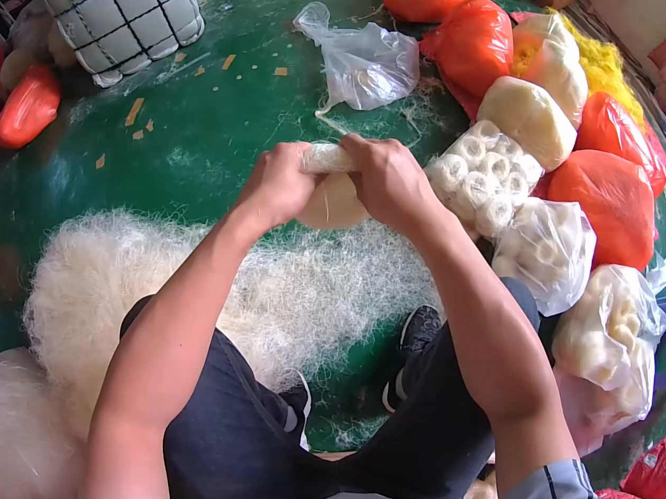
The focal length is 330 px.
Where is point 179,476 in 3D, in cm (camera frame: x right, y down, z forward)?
(-18.3, 28.8, 29.8)

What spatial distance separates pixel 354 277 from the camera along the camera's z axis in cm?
85.6

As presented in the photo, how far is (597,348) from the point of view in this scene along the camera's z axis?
59.1cm

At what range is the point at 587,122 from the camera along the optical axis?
32.63 inches

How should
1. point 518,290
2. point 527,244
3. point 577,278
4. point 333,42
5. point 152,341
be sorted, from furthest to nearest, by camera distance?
1. point 333,42
2. point 527,244
3. point 577,278
4. point 518,290
5. point 152,341

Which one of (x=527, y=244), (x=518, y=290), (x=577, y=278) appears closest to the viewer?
(x=518, y=290)

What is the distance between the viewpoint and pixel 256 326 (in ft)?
2.499

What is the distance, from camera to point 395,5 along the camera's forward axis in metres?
1.168

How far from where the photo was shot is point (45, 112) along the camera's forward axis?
97.6 centimetres

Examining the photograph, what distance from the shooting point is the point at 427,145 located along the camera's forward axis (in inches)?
39.91

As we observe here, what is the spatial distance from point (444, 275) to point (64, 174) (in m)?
1.415

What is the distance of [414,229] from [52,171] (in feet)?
4.786

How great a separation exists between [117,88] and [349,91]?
40.58 inches

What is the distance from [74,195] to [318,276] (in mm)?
996

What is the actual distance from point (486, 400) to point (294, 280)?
2.056ft

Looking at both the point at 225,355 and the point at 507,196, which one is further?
the point at 507,196

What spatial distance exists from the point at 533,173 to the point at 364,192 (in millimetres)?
739

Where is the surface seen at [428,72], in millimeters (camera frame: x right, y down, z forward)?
(391, -695, 1112)

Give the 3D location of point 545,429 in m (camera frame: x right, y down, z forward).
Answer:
(0.202, 0.169, 0.222)

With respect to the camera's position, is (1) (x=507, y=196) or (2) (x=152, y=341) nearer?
(2) (x=152, y=341)

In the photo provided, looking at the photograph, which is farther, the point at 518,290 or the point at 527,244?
the point at 527,244

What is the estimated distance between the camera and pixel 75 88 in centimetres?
107.7

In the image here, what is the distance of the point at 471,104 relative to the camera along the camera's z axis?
993mm
